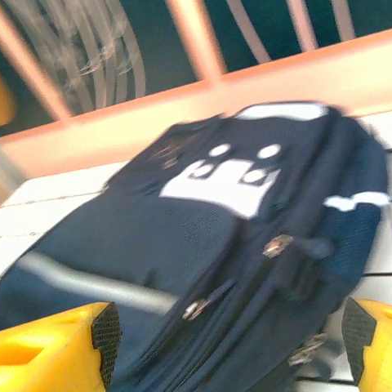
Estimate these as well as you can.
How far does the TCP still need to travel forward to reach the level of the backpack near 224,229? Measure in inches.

5.4 inches.

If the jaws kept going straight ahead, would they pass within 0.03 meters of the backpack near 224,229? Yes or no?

No.

